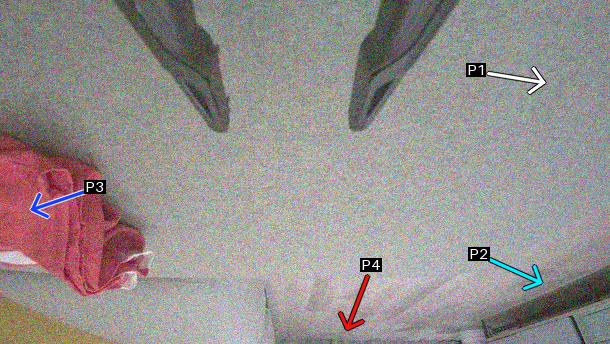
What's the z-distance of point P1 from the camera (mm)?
165
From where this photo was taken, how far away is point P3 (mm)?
173
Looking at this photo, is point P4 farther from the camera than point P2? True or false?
True.
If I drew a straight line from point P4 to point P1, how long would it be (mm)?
3026
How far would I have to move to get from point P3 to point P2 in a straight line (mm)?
2277
